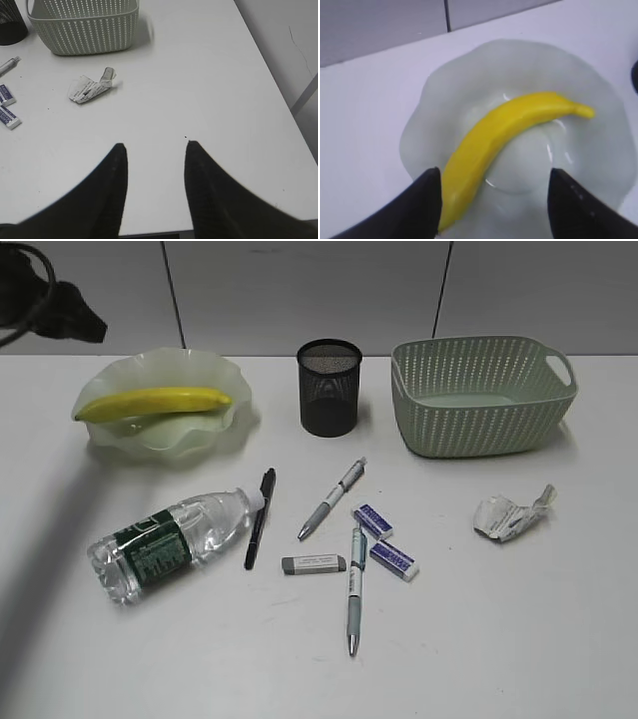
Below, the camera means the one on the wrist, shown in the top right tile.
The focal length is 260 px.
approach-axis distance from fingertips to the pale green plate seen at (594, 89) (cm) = 15.7
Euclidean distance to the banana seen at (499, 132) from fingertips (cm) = 12.7
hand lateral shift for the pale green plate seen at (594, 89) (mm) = 104 to the right
